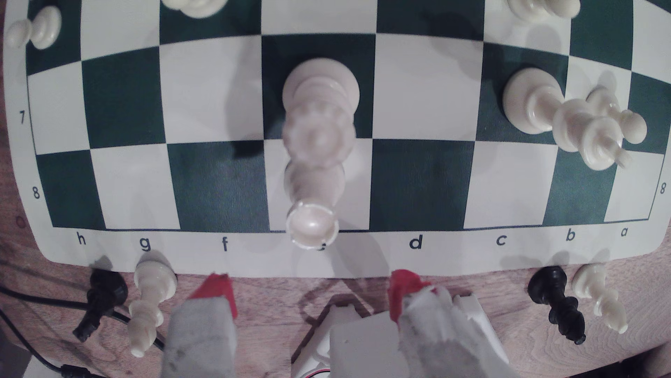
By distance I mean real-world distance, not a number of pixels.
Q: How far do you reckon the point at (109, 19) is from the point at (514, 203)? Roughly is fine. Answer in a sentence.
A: Taking depth into account, the point at (109, 19) and the point at (514, 203) are 17 cm apart.
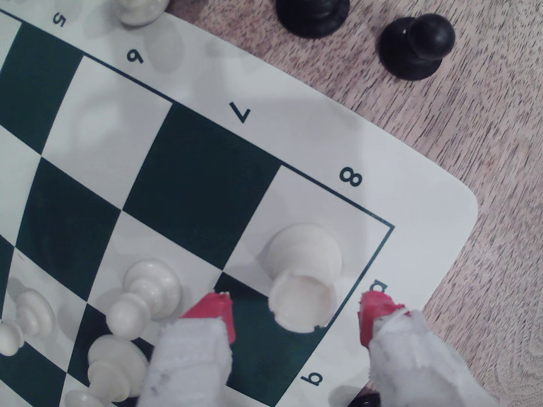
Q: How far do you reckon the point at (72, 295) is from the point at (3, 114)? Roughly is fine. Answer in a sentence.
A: Taking depth into account, the point at (72, 295) and the point at (3, 114) are 7 cm apart.
